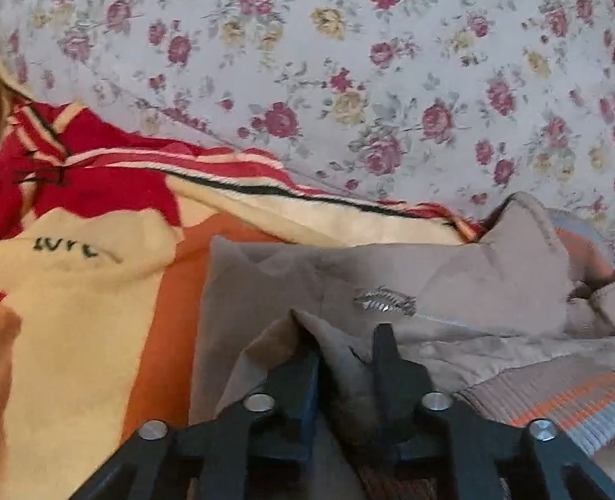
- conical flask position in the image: Not in view.
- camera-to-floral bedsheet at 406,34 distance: 8.1 in.
